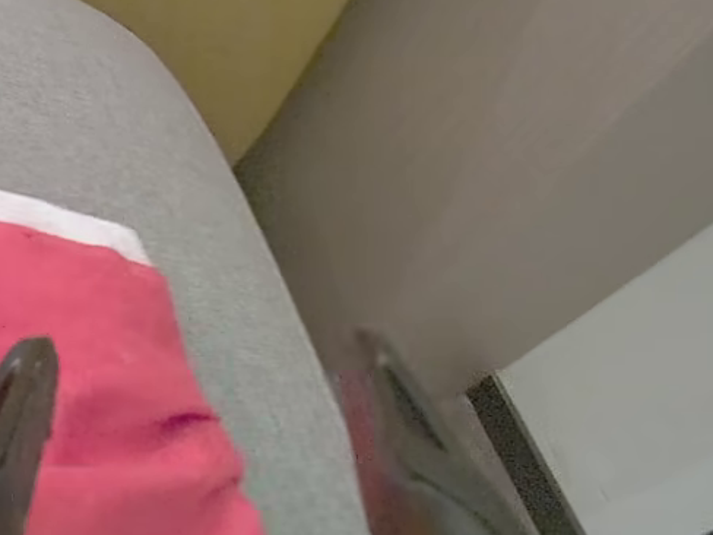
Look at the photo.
What distance is the spot at pixel (151, 21) from the camera at?
about 43.1 centimeters

How far are the spot at pixel (538, 117) and the spot at pixel (120, 101) from each other?
about 26.3 centimeters

need distance the spot at pixel (330, 135) to the spot at pixel (151, 21)
about 19.1 centimeters

Measure the straight-line distance from the spot at pixel (376, 380) to the spot at pixel (542, 392).
about 68.1 centimeters

What's the distance to the spot at pixel (558, 290) from the camera position?
about 62.3 centimeters

The spot at pixel (542, 392) is how far from the camera?
about 74.5 centimeters

Tell me if the spot at pixel (120, 101) is farther away than the spot at pixel (376, 380).
yes

